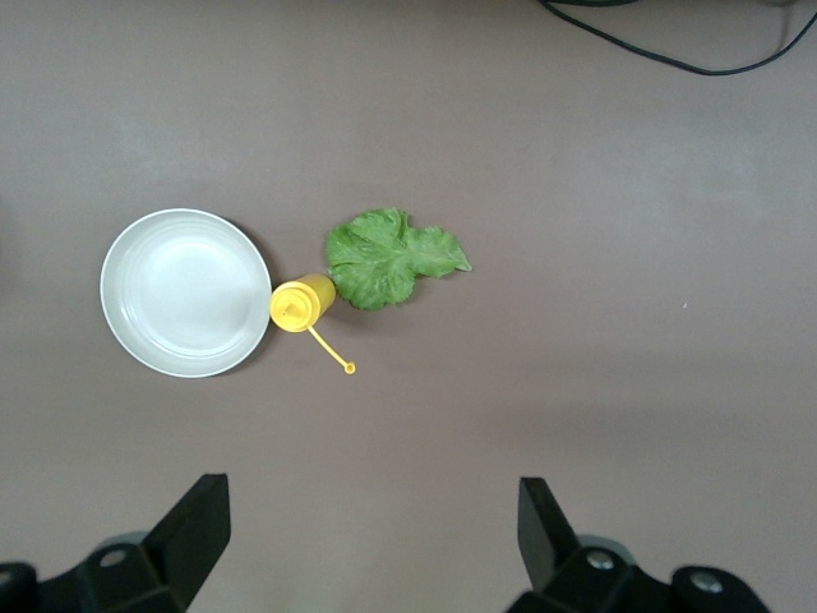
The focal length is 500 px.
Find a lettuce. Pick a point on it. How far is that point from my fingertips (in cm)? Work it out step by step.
Where the fingertips would meet: at (379, 488), depth ~ 16.4 cm
Lettuce: at (389, 256), depth ~ 58.5 cm
Ahead = object depth - fingertip depth = 58.5 - 16.4 = 42.1 cm
Right of the fingertips ~ -1.5 cm
Down from the fingertips ~ -12.2 cm
Distance = sqrt(ahead**2 + right**2 + down**2) = sqrt(42.1**2 + (-1.5)**2 + (-12.2)**2) = 43.9 cm
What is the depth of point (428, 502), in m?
0.646
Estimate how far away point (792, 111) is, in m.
0.583
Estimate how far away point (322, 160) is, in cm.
57.8
